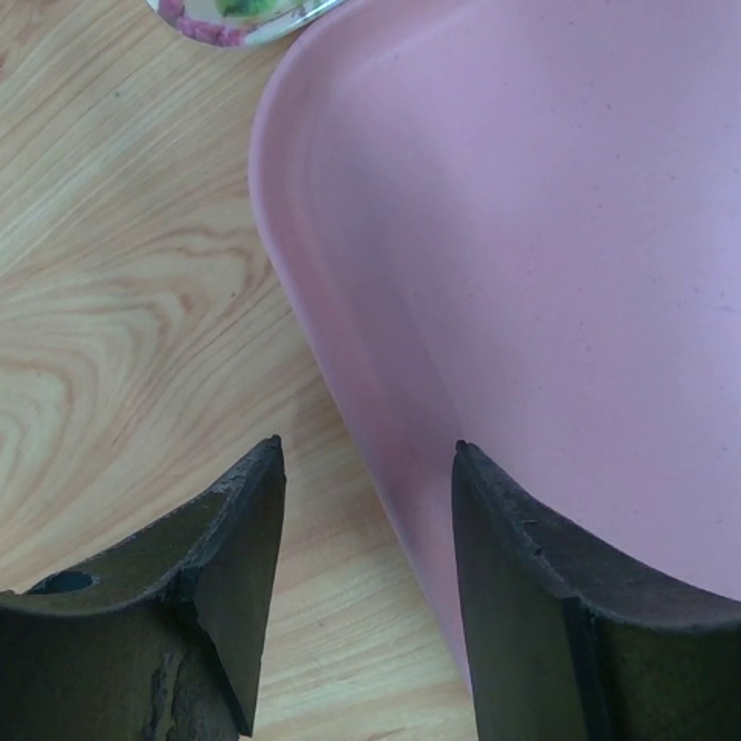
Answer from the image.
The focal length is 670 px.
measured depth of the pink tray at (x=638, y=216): 13.0 cm
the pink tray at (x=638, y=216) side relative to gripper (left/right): right
